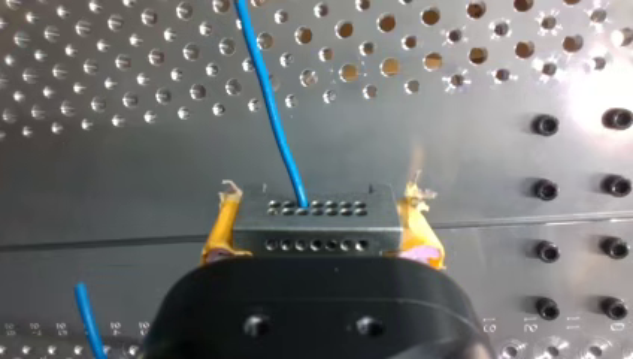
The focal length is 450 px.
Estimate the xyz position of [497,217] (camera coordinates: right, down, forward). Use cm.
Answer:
(8.9, 1.6, 21.7)

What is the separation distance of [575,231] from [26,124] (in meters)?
0.298

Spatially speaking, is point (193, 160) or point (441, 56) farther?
point (193, 160)

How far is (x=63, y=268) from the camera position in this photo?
27.5 centimetres

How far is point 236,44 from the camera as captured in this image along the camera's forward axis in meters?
0.224

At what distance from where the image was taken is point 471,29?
202mm

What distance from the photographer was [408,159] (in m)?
0.220

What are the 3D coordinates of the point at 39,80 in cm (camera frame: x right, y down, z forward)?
(-15.4, -5.8, 25.1)

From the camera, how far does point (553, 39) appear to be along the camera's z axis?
0.644 feet

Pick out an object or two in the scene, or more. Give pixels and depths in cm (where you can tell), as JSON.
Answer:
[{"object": "table", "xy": [112, 171], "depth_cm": 25.4}, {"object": "connector", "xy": [318, 228], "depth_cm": 11.1}, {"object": "cable", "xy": [270, 97]}]

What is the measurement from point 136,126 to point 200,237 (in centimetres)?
7.0

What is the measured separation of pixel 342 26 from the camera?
0.700 feet

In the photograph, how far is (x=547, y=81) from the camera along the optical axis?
200mm

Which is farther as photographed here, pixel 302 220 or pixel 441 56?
pixel 441 56

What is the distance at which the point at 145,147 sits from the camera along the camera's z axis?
0.247m

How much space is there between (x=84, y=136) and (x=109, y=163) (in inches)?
0.81

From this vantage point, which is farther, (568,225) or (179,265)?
(179,265)

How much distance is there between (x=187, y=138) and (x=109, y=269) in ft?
0.320
